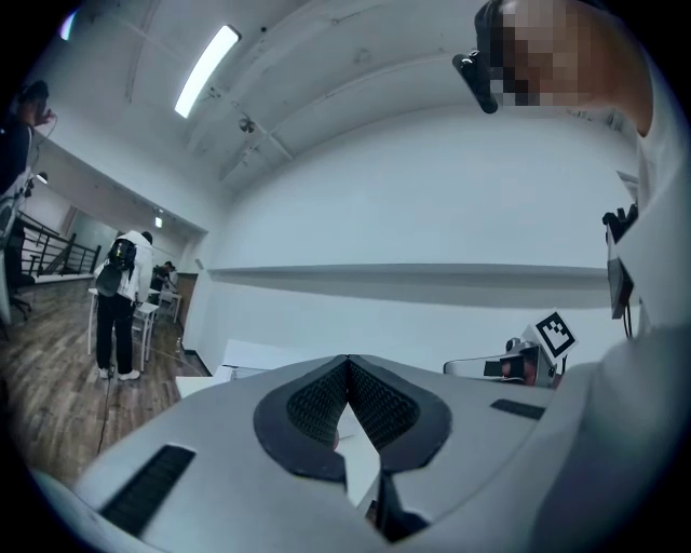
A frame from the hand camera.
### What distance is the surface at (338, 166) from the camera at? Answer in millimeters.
about 1288 millimeters

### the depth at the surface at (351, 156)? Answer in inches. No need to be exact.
about 50 inches

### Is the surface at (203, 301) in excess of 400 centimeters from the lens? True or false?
false

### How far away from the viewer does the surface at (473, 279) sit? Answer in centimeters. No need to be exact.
about 69 centimeters

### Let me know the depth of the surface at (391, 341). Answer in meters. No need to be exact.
about 0.79 meters

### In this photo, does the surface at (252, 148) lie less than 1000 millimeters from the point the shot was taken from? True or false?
false

